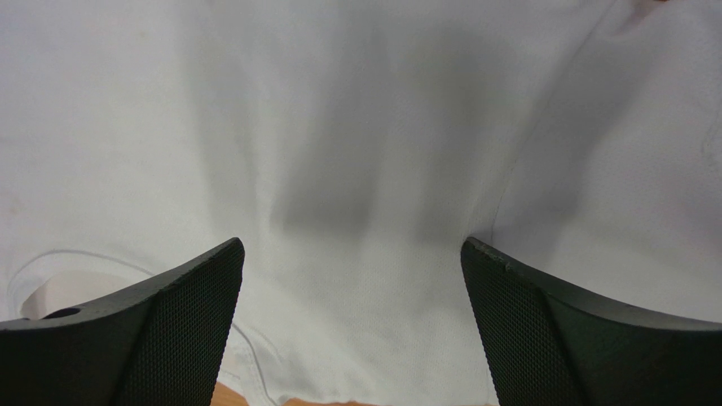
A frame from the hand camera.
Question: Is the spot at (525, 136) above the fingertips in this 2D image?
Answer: yes

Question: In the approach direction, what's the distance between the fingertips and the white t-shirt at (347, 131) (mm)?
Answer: 30 millimetres

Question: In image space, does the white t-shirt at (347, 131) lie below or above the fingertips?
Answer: above

